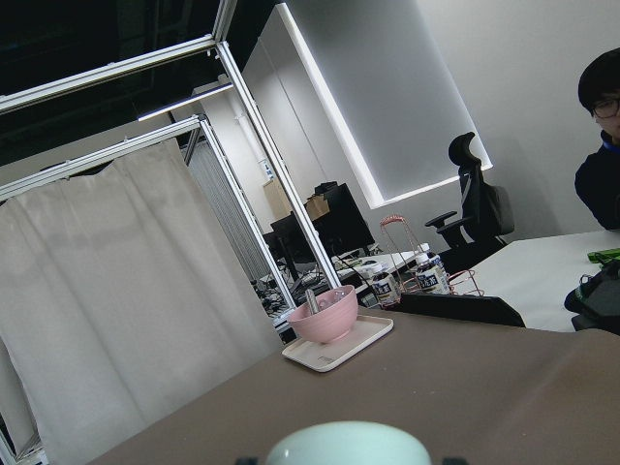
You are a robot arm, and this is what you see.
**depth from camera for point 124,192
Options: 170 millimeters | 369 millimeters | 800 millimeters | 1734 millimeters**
1734 millimeters

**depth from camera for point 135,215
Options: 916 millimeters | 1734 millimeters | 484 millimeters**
1734 millimeters

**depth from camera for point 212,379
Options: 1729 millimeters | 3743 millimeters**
1729 millimeters

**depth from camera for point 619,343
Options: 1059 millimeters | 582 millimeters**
582 millimeters

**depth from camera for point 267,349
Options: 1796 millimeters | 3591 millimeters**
1796 millimeters

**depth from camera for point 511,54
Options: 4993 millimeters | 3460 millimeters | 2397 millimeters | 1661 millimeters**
2397 millimeters

